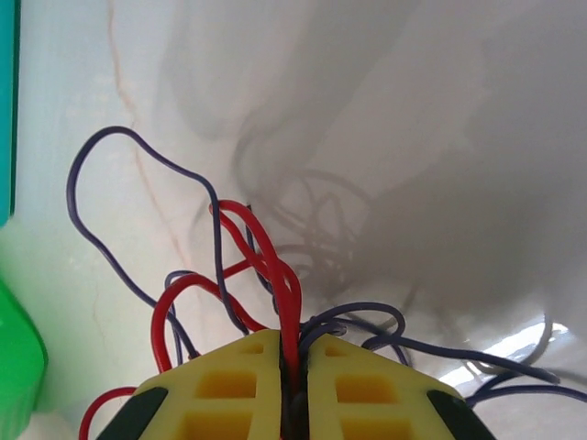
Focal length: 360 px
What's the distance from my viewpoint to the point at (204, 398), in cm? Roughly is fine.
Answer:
6
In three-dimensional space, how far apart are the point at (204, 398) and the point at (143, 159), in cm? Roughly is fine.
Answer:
10
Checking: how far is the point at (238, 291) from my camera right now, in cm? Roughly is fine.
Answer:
13
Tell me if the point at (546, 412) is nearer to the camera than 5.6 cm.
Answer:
no
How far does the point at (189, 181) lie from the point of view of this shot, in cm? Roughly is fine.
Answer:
13
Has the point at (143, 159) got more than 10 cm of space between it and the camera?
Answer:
yes
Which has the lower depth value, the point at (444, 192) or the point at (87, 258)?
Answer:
point at (444, 192)
